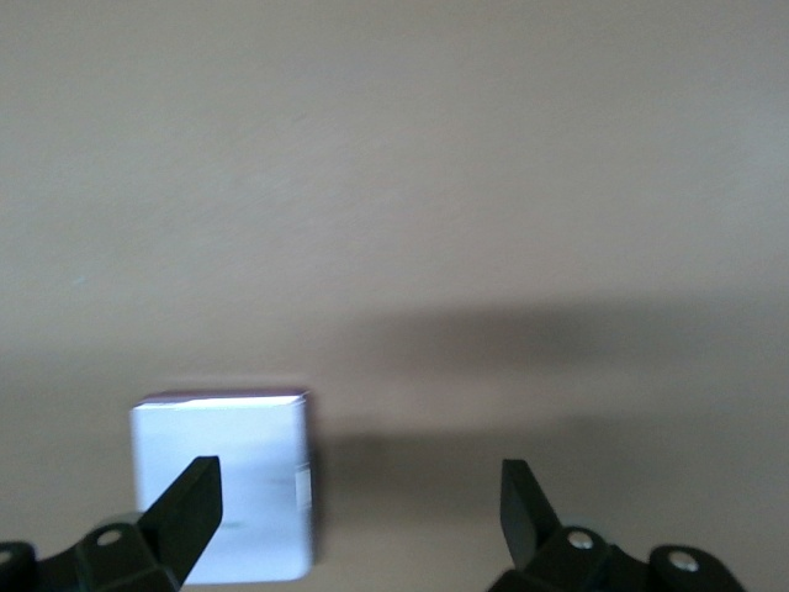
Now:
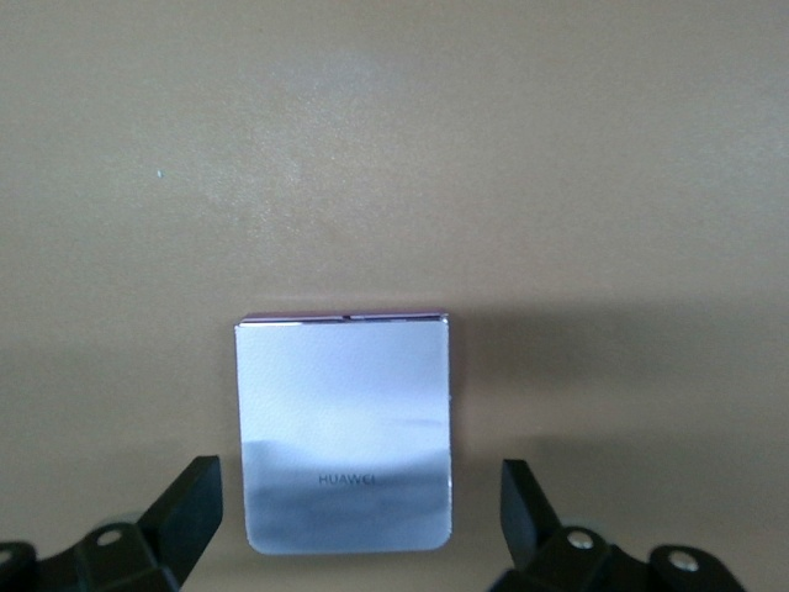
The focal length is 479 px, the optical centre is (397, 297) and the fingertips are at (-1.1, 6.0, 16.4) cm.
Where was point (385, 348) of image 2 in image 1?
[253, 421]
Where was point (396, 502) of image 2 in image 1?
[258, 543]
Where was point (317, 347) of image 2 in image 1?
[200, 422]
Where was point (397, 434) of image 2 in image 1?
[262, 490]
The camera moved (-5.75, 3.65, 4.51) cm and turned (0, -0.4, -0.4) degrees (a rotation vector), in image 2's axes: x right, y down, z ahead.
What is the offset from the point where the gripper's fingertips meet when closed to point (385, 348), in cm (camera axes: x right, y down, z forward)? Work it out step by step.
Same point in image 1: (253, 421)
Lens distortion: small
Corrected for the turn = (253, 421) rotated by (0, 0.4, 0.4) degrees = (256, 420)
Disparity in x = 256 - 385 = -129 px
Pixels from centre = 256 - 397 = -141 px
Depth = (focal length · move right - pixels from centre · move ahead) / disparity = (479 · (-5.75) - (-141) · 4.51) / (-129) = (-2754.25 - (-635.91)) / (-129) = -2118.34 / (-129) = 16.4 cm
Right of the camera = (x - centre x) · depth / focal length = (385 - 397) · 16.4 / 479 = -0.4 cm
Down from the camera = (y - centre y) · depth / focal length = (348 - 297) · 16.4 / 479 = 1.7 cm
Offset = (right, down, depth) - fingertips = (-0.4, 1.7, 16.4) - (-1.1, 6.0, 16.4) = (0.7, -4.3, 0.0) cm
Between the fingers? no
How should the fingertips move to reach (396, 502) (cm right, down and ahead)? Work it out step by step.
Same point in image 1: (258, 543)
Lens distortion: small
Corrected for the turn = (258, 543) rotated by (0, 0.4, 0.4) degrees = (260, 542)
Disparity in x = 260 - 396 = -136 px
Pixels from centre = 260 - 397 = -137 px
Depth = (focal length · move right - pixels from centre · move ahead) / disparity = (479 · (-5.75) - (-137) · 4.51) / (-136) = (-2754.25 - (-617.87)) / (-136) = -2136.38 / (-136) = 15.7 cm
Right of the camera = (x - centre x) · depth / focal length = (396 - 397) · 15.7 / 479 = 0.0 cm
Down from the camera = (y - centre y) · depth / focal length = (502 - 297) · 15.7 / 479 = 6.7 cm
Offset = (right, down, depth) - fingertips = (0.0, 6.7, 15.7) - (-1.1, 6.0, 16.4) = (1.1, 0.7, -0.7) cm
Between the fingers? yes
